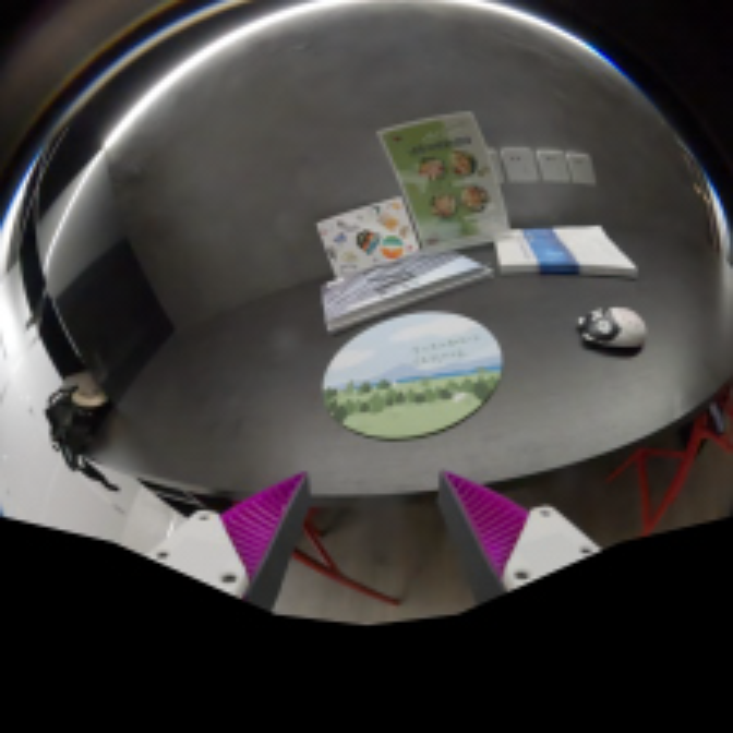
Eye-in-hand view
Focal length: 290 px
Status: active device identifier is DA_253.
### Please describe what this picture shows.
A fisheye view from above a gripper shows a dark table holding printed materials, an oval mat with a landscape design and a computer mouse, with a grey wall behind.

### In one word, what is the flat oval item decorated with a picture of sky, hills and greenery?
Mat

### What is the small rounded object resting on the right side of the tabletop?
A computer mouse

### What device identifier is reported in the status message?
DA_253

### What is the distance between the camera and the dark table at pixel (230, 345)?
592mm

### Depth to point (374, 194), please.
597mm

